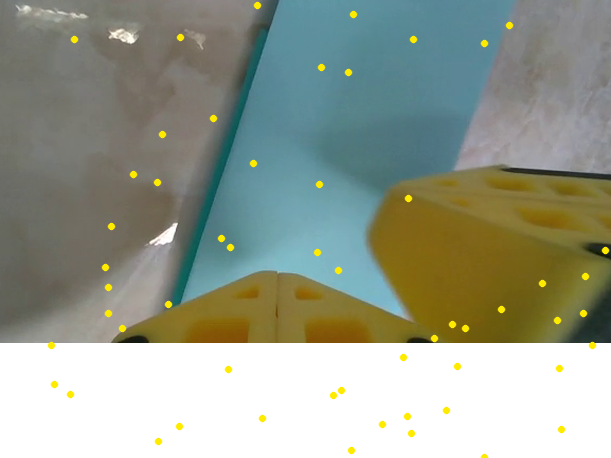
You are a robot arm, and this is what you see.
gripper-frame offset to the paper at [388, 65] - 3.1cm right, then 3.9cm up, then 4.9cm forward
